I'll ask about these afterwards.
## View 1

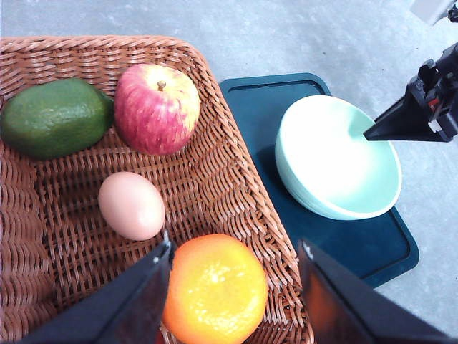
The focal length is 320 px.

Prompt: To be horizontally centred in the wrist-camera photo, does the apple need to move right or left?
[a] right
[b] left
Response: [a]

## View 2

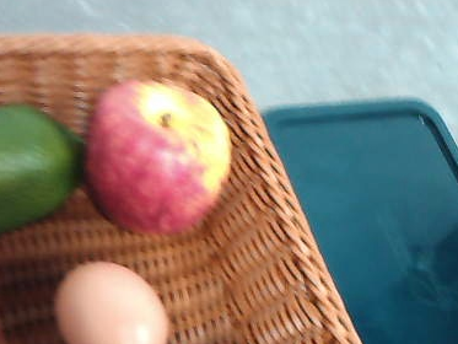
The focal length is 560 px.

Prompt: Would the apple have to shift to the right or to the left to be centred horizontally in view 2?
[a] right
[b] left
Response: [a]

